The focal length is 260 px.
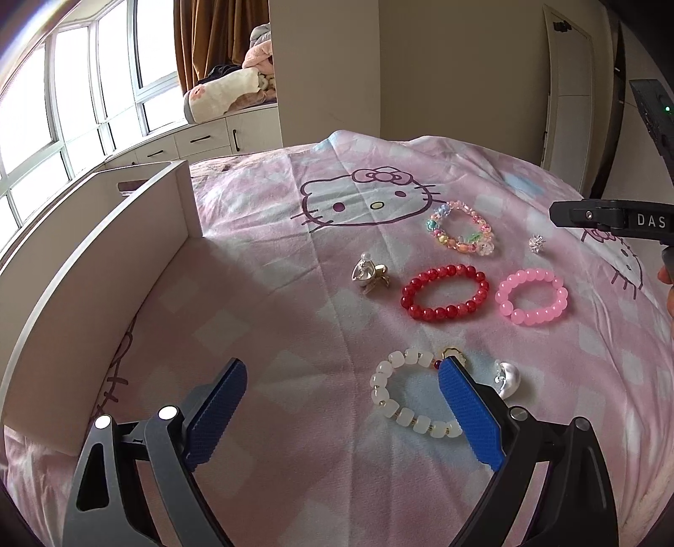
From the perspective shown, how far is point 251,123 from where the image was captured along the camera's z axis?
1072 millimetres

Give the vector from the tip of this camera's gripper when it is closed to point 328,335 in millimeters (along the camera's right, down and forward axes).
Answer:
(-8, -4, 45)

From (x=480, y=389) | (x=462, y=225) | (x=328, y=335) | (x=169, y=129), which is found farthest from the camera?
(x=169, y=129)

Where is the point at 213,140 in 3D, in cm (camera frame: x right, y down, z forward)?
(-69.5, -82.2, 112.5)

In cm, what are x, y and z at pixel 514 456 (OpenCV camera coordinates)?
(4.8, 4.6, 4.8)

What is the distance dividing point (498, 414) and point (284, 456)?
0.110 meters

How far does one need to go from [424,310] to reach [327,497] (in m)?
0.140

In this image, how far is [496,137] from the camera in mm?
859

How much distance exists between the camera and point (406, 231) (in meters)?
0.240

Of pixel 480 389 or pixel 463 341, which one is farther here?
pixel 463 341

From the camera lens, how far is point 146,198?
0.560 ft

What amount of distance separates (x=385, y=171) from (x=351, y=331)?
243 mm

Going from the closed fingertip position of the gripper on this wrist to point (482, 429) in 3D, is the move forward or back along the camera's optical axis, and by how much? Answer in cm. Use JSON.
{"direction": "back", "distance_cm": 6.1}

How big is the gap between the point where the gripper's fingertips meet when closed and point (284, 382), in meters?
0.047

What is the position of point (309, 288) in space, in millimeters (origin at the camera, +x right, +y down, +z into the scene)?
(-24, -2, 206)

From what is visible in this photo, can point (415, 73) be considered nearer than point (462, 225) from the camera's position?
No

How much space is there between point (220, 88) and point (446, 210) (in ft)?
4.408

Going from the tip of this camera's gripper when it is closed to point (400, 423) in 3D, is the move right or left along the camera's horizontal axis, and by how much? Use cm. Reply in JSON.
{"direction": "right", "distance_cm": 3.5}

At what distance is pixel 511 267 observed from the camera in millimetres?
205

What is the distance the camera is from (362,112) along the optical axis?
31.08 inches

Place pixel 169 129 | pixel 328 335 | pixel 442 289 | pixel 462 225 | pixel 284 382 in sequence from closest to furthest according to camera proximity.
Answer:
pixel 284 382 → pixel 328 335 → pixel 442 289 → pixel 462 225 → pixel 169 129

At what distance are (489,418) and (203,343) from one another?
18.4 centimetres

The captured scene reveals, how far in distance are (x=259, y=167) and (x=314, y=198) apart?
0.171 meters

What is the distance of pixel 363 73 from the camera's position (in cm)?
67.2

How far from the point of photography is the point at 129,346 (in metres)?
0.167

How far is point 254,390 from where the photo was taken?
0.148 m

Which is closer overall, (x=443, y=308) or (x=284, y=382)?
(x=284, y=382)
